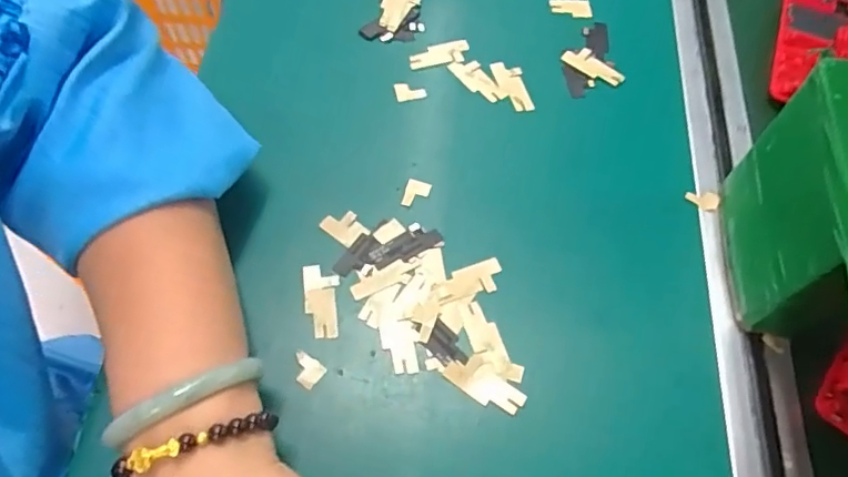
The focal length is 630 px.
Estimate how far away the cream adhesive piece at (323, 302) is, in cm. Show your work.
Endpoints: (317, 265), (317, 339)
True size: about 3.8 cm
Size in pixels = 339 - 265 = 74 px
Distance from the camera = focal length * true size / size in pixels = 630 * 3.8 / 74 = 32.4 cm
